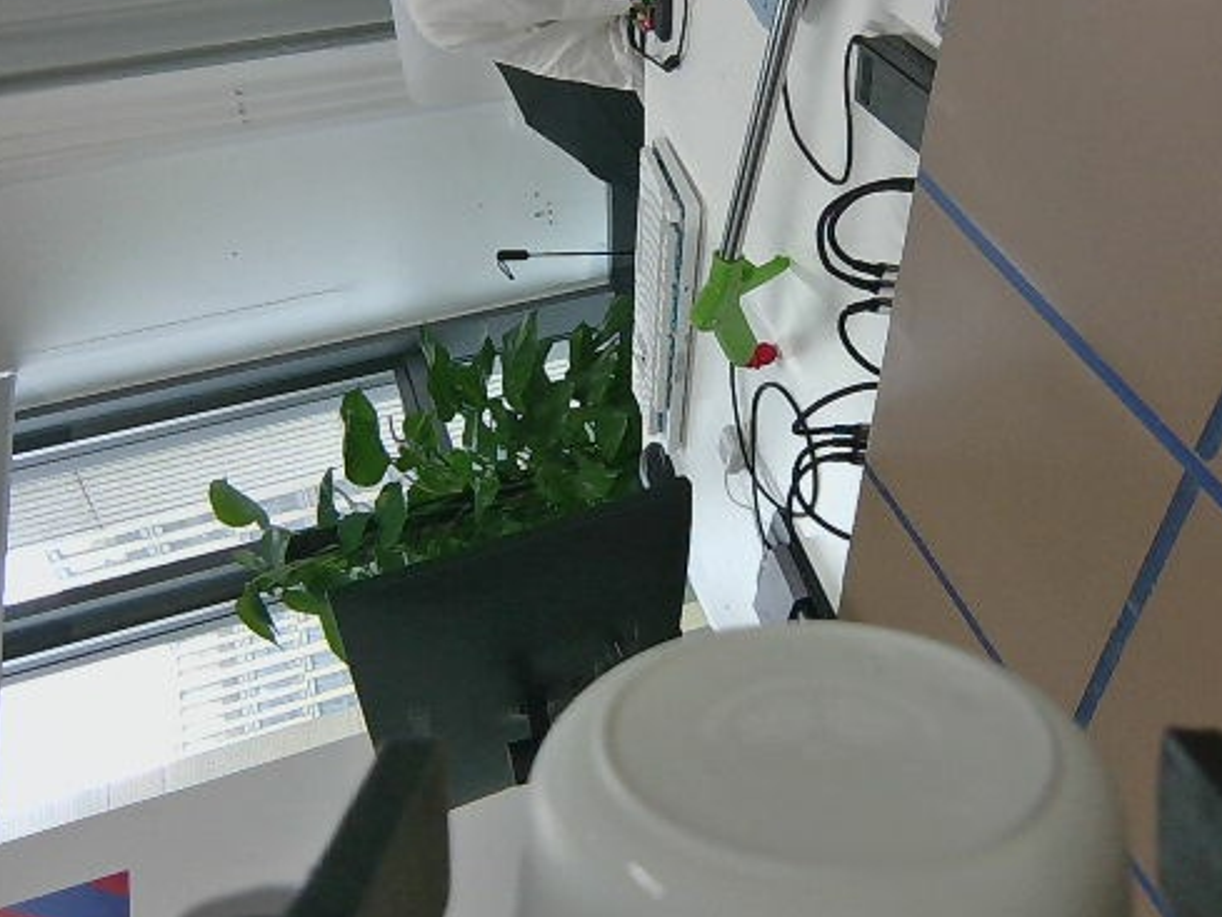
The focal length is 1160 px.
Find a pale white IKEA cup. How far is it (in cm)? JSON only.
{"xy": [810, 778], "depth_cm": 11.3}
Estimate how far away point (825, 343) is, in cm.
101.4
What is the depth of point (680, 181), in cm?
126.2
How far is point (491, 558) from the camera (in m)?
0.968
